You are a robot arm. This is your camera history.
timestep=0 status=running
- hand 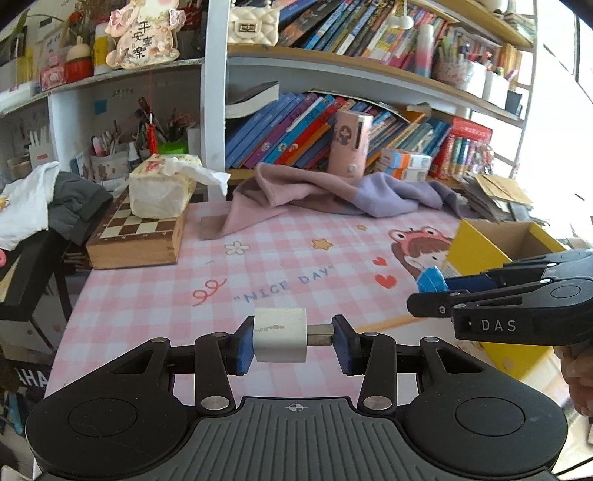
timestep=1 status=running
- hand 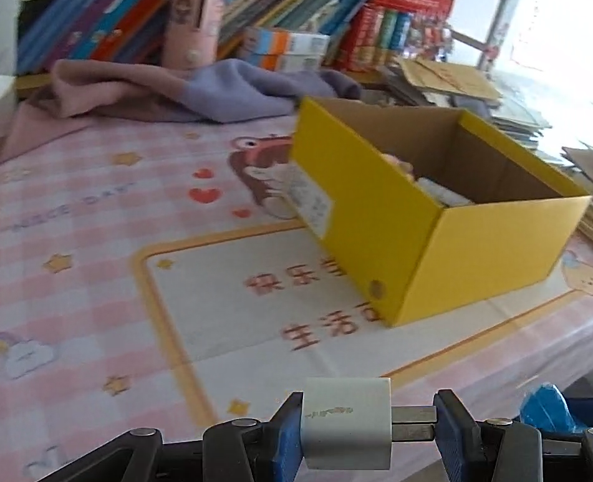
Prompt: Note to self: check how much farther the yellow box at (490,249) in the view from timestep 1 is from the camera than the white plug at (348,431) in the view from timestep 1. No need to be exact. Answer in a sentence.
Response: The yellow box at (490,249) in the view from timestep 1 sits deeper in the scene than the white plug at (348,431) in the view from timestep 1, by 26 cm.

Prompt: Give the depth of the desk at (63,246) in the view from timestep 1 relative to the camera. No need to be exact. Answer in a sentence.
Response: Measured from the camera, the desk at (63,246) in the view from timestep 1 is 39 cm away.

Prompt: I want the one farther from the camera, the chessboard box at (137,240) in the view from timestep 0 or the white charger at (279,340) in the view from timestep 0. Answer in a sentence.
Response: Between the chessboard box at (137,240) in the view from timestep 0 and the white charger at (279,340) in the view from timestep 0, the one lying at greater depth is the chessboard box.

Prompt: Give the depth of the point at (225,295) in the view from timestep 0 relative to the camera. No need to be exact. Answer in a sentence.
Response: From the lens, the point at (225,295) in the view from timestep 0 is about 35 cm away.

